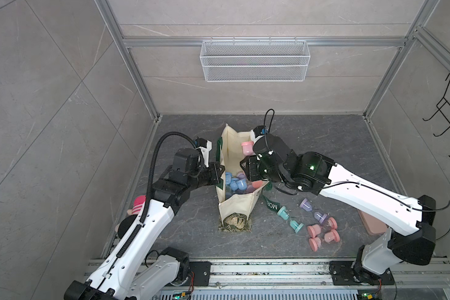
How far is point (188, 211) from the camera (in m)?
0.895
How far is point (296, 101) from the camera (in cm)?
123.0
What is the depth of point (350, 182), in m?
0.451
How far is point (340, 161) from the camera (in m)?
1.053
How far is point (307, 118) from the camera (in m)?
1.221
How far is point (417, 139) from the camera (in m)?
0.923
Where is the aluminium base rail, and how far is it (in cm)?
(337, 277), 74.3 cm
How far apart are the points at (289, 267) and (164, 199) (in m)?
0.517
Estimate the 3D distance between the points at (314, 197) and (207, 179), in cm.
47.4
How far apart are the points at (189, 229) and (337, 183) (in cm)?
63.4
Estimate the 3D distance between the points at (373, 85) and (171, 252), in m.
1.151
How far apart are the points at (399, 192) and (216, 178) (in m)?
0.839
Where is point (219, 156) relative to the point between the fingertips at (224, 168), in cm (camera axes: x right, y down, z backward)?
-2.3, -3.7, -4.6
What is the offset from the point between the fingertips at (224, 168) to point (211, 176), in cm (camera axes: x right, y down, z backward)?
-2.8, 1.2, 9.9
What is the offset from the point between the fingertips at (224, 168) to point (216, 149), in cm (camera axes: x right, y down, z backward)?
-4.1, -6.0, -7.6
